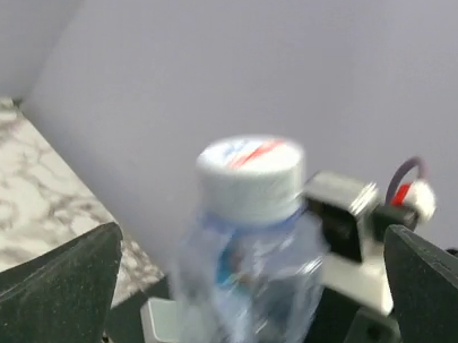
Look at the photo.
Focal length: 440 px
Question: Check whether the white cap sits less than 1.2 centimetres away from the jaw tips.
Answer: no

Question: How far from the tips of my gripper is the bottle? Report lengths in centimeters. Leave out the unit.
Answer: 1.8

